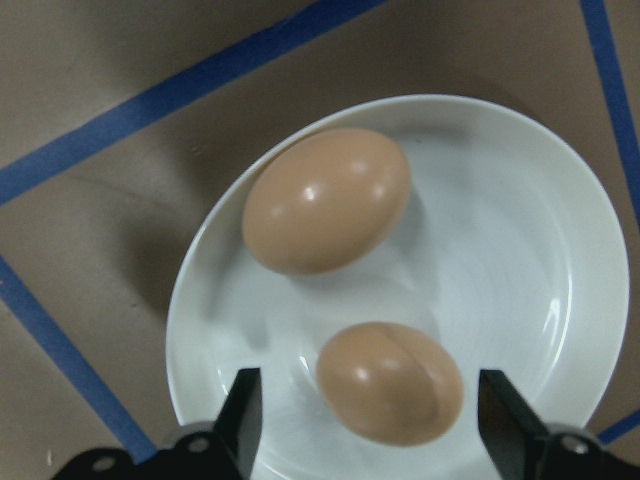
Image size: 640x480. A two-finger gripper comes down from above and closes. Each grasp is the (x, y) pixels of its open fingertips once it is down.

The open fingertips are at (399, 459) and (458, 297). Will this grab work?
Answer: Yes

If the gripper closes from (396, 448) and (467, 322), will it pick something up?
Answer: Yes

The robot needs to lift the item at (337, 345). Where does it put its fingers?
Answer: [[355, 444], [427, 307]]

